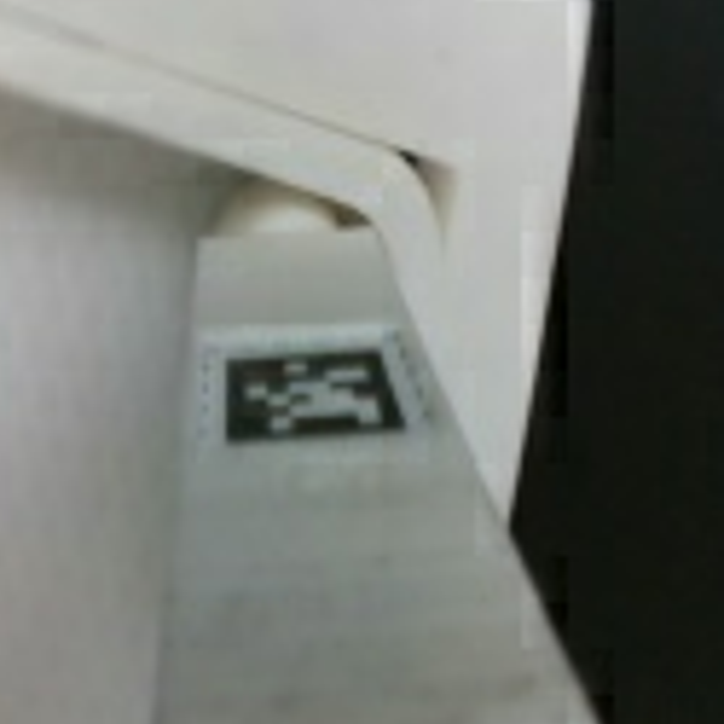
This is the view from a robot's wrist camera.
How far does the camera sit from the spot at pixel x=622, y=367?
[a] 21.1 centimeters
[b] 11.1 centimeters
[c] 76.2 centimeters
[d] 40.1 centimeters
a

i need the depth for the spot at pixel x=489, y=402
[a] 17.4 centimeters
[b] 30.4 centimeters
a

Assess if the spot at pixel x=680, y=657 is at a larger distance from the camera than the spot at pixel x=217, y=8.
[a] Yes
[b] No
a

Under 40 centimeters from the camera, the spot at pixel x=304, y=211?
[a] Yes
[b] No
a

